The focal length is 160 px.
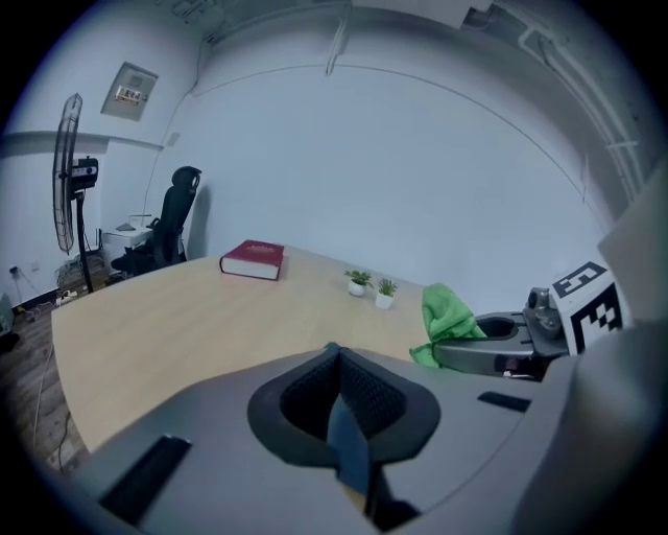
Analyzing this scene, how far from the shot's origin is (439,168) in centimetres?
73.9

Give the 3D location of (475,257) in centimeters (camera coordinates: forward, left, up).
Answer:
(81.7, -88.3, 7.3)

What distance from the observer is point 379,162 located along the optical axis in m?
0.80

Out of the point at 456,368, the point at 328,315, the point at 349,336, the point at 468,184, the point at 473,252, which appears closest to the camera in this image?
the point at 456,368

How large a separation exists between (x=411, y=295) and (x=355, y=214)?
54.7 centimetres

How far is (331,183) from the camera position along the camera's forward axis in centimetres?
87.7

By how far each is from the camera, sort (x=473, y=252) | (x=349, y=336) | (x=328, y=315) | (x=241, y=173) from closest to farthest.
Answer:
(x=349, y=336)
(x=328, y=315)
(x=473, y=252)
(x=241, y=173)

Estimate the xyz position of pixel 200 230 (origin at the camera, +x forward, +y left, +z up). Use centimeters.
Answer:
(112.3, 120.5, 34.2)

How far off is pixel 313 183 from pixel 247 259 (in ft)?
2.28

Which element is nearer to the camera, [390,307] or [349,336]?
[349,336]

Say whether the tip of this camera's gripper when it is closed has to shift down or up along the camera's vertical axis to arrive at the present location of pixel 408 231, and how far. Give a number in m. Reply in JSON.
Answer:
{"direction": "up", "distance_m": 0.274}

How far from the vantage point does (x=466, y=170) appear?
2.308 feet

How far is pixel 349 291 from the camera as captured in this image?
20.00 inches

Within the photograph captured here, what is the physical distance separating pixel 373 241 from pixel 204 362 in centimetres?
90.5

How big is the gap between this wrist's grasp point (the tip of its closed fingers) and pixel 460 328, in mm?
124

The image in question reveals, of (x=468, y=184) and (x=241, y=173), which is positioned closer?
(x=468, y=184)

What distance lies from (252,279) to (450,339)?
463 mm

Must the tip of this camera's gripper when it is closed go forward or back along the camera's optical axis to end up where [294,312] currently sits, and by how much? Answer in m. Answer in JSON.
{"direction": "forward", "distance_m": 0.230}

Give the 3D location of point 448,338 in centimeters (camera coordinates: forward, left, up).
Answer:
(14.0, -11.9, -7.4)

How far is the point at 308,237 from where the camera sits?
0.98 meters

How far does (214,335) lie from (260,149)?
1207 millimetres

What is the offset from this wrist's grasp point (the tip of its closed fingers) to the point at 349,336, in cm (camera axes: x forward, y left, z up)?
(20.1, -1.7, -8.8)

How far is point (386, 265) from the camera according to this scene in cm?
93.8

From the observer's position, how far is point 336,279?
2.005ft

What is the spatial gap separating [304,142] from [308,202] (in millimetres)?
398

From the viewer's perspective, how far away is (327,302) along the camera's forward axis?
0.42m

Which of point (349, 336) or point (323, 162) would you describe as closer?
point (349, 336)
